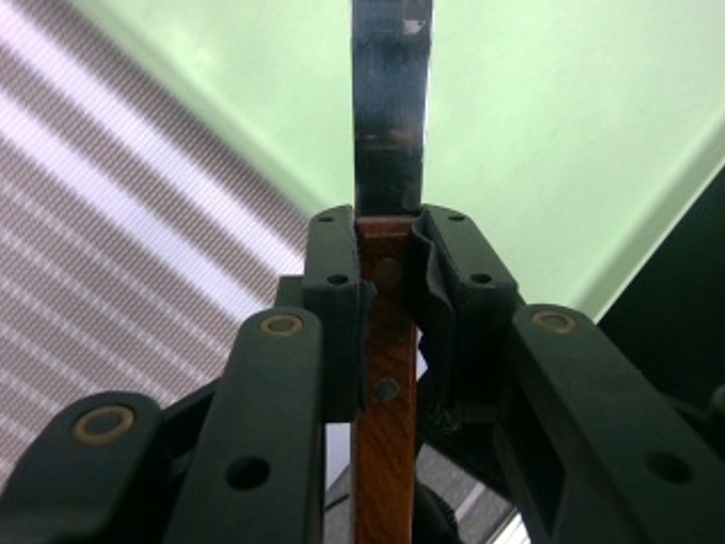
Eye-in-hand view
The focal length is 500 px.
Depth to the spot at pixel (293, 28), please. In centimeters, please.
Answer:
The camera is 17.2 cm from the spot at pixel (293, 28).
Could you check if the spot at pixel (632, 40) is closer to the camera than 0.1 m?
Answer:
No.
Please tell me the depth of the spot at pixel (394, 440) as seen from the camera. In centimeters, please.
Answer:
Roughly 10.9 cm from the viewpoint.
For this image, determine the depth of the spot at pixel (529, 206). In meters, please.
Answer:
The camera is 0.209 m from the spot at pixel (529, 206).
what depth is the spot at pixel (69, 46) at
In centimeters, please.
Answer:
Its depth is about 15.5 cm.
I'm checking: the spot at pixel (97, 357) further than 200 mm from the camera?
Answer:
No.
